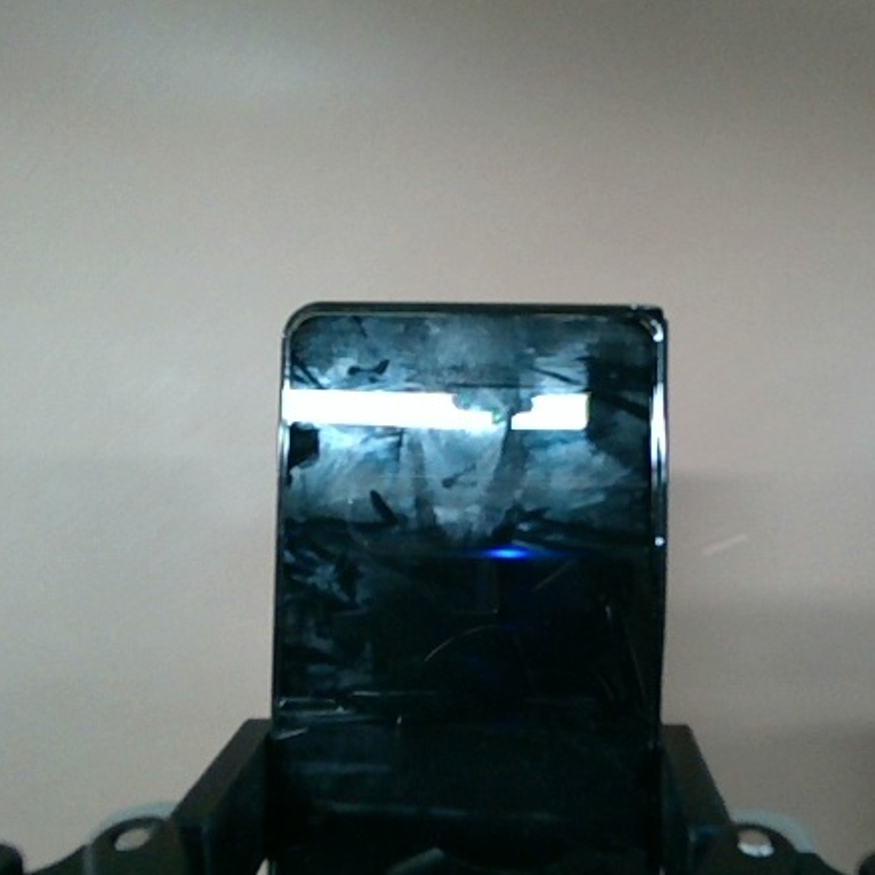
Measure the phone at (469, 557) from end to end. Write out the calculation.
True size ≈ 10.6 cm
Endpoints: (464, 859), (474, 306)
Size in pixels = √((474 - 464)² + (859 - 306)²) = 553 px
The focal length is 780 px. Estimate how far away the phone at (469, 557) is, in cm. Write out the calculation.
Distance from the camera = focal length · true size / size in pixels = 780 · 10.6 / 553 = 15.0 cm
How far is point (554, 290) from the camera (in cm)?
32.1
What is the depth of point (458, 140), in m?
0.322
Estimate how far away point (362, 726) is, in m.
0.148
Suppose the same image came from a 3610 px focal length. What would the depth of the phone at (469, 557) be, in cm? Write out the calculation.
Distance from the camera = focal length · true size / size in pixels = 3610 · 10.6 / 553 = 69.2 cm
